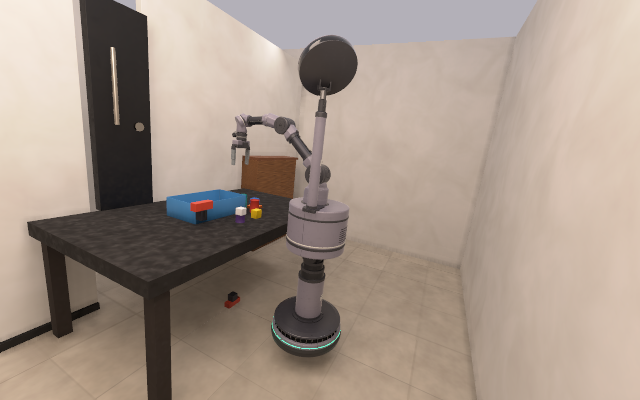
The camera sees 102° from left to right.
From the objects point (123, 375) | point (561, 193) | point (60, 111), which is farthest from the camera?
point (60, 111)

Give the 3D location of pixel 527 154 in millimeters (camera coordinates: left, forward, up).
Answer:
(-1169, 1463, 256)

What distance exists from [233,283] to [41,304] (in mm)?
1186

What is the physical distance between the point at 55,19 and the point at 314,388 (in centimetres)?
242.8

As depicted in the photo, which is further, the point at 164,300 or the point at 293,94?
the point at 293,94

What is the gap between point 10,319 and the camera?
4.753 feet

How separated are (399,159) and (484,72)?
1.235 m

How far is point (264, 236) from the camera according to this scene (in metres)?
1.634

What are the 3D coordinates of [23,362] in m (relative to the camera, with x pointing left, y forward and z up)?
(1.579, 1.383, -0.865)

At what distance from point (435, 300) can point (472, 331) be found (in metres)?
0.524

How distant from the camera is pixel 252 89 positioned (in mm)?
2811

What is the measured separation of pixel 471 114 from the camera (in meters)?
2.860

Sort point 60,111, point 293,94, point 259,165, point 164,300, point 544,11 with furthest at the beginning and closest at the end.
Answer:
point 293,94, point 259,165, point 544,11, point 60,111, point 164,300

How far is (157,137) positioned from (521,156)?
8.235ft

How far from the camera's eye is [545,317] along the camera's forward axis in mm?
896

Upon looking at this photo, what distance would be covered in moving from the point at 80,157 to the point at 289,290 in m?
1.757

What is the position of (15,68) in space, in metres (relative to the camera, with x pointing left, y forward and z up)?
(1.521, 1.297, 0.657)

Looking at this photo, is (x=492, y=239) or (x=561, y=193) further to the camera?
(x=492, y=239)

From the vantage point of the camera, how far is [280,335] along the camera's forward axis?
58.11 inches

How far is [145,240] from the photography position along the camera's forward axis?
133.7 centimetres

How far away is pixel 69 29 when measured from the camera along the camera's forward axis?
1.445 m

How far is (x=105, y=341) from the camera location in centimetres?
156.9

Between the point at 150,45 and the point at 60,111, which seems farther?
the point at 150,45
